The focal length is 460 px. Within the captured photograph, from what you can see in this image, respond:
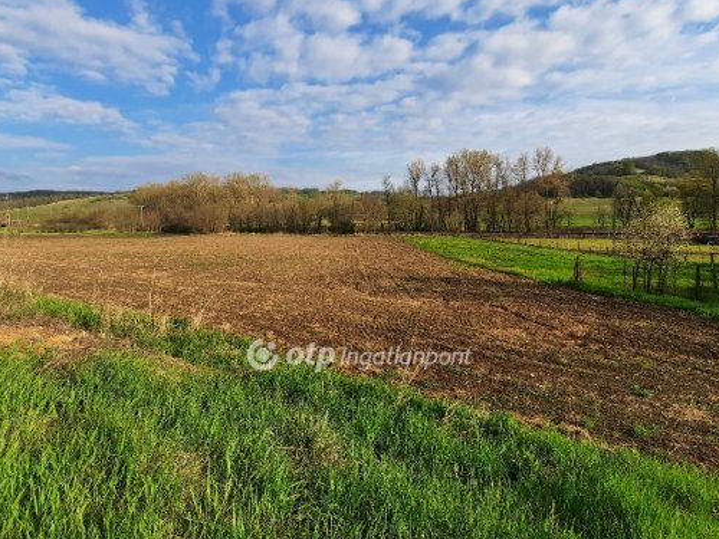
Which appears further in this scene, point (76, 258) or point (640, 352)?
point (76, 258)

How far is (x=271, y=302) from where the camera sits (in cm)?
2146

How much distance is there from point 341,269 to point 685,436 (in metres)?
28.8

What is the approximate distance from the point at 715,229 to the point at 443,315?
78046 mm

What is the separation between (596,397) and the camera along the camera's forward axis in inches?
423

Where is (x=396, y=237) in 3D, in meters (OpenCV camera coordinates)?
(6.32, -5.55, 78.68)

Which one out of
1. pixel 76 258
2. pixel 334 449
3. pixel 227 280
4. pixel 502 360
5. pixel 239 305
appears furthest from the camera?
pixel 76 258

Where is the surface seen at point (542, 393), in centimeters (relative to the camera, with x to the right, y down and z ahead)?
(424, 284, 1077)

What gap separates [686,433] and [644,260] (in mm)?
20585

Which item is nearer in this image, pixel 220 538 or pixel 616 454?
pixel 220 538

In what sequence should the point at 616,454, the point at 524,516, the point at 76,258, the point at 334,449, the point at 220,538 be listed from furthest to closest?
the point at 76,258 → the point at 616,454 → the point at 334,449 → the point at 524,516 → the point at 220,538

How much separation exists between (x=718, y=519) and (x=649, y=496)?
2.42ft

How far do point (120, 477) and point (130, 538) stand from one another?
0.82 m

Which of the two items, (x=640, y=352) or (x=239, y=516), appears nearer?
(x=239, y=516)

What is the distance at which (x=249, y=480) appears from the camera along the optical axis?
4122 mm

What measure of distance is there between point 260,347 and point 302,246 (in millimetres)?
50008

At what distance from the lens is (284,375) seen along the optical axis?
9.01m

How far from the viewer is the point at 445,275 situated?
1298 inches

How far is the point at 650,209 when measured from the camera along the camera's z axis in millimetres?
30177

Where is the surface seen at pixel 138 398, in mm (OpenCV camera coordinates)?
(-2770, 1613, 5853)

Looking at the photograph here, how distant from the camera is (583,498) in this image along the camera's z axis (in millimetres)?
4896

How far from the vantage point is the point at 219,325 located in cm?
1630

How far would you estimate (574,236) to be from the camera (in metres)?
75.7
